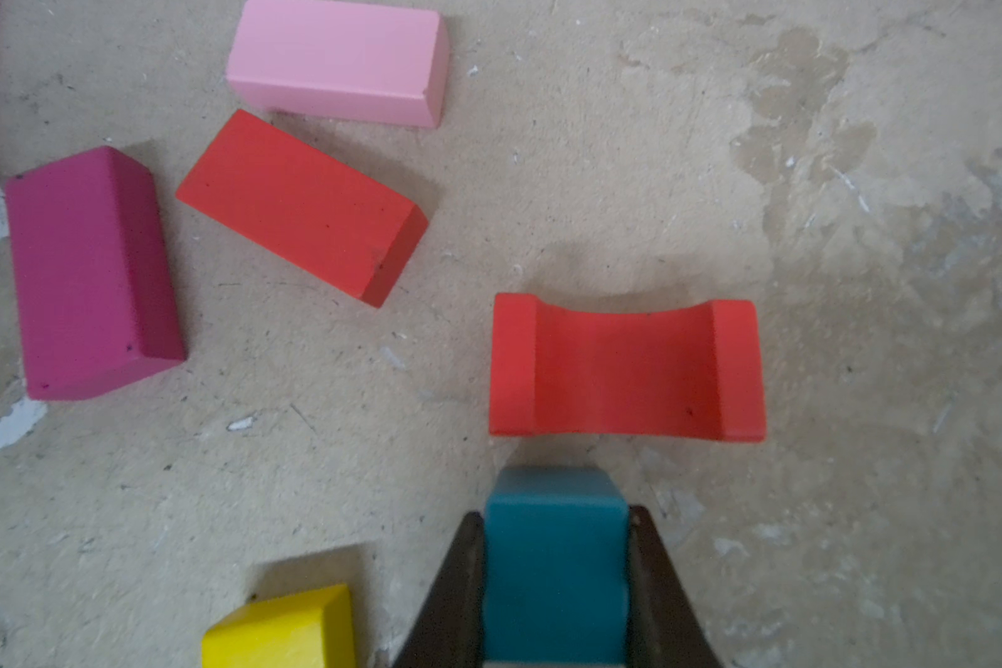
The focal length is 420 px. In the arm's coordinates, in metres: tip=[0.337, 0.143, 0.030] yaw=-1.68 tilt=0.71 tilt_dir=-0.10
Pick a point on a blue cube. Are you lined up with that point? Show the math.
Blue cube: at (556, 566)
Where the gripper would land if it went straight down: (539, 540)
Offset right in the image: about 0.003 m
Offset up in the image: about -0.002 m
Image right, in the arm's axes = (cos(yaw), sin(yaw)) = (cos(-1.68), sin(-1.68)) = (-0.109, -0.994)
Image up, in the arm's axes = (-sin(yaw), cos(yaw)) = (0.994, -0.109)
Move = offset right * image right + offset up * image up = 0.003 * (-0.109, -0.994) + (-0.002) * (0.994, -0.109) = (-0.002, -0.003) m
New position = tip + move = (0.337, 0.143) + (-0.002, -0.003) = (0.335, 0.140) m
Distance to move = sqrt((-0.002)^2 + (-0.003)^2) = 0.004 m
Lined up (within 0.02 m)? 0.004 < 0.02, so yes
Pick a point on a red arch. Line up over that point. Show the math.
Red arch: at (625, 367)
Where the gripper would land if it went straight down: (539, 540)
Offset right in the image: about 0.021 m
Offset up in the image: about 0.036 m
Image right, in the arm's axes = (cos(yaw), sin(yaw)) = (cos(-1.68), sin(-1.68)) = (-0.109, -0.994)
Image up, in the arm's axes = (-sin(yaw), cos(yaw)) = (0.994, -0.109)
Move = offset right * image right + offset up * image up = 0.021 * (-0.109, -0.994) + 0.036 * (0.994, -0.109) = (0.033, -0.025) m
New position = tip + move = (0.337, 0.143) + (0.033, -0.025) = (0.370, 0.118) m
Distance to move = sqrt(0.033^2 + (-0.025)^2) = 0.041 m
Lined up before moving (within 0.02 m)? 0.041 >= 0.02, so no
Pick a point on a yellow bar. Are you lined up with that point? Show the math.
Yellow bar: at (283, 631)
Where the gripper would land if it went straight down: (539, 540)
Offset right in the image: about -0.058 m
Offset up in the image: about -0.019 m
Image right, in the arm's axes = (cos(yaw), sin(yaw)) = (cos(-1.68), sin(-1.68)) = (-0.109, -0.994)
Image up, in the arm's axes = (-sin(yaw), cos(yaw)) = (0.994, -0.109)
Move = offset right * image right + offset up * image up = -0.058 * (-0.109, -0.994) + (-0.019) * (0.994, -0.109) = (-0.013, 0.060) m
New position = tip + move = (0.337, 0.143) + (-0.013, 0.060) = (0.324, 0.203) m
Distance to move = sqrt((-0.013)^2 + 0.060^2) = 0.061 m
Lined up (within 0.02 m)? 0.061 >= 0.02, so no
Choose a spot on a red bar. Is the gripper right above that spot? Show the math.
Red bar: at (298, 204)
Where the gripper would land if it went straight down: (539, 540)
Offset right in the image: about -0.065 m
Offset up in the image: about 0.077 m
Image right, in the arm's axes = (cos(yaw), sin(yaw)) = (cos(-1.68), sin(-1.68)) = (-0.109, -0.994)
Image up, in the arm's axes = (-sin(yaw), cos(yaw)) = (0.994, -0.109)
Move = offset right * image right + offset up * image up = -0.065 * (-0.109, -0.994) + 0.077 * (0.994, -0.109) = (0.084, 0.056) m
New position = tip + move = (0.337, 0.143) + (0.084, 0.056) = (0.421, 0.199) m
Distance to move = sqrt(0.084^2 + 0.056^2) = 0.101 m
Lined up (within 0.02 m)? 0.101 >= 0.02, so no
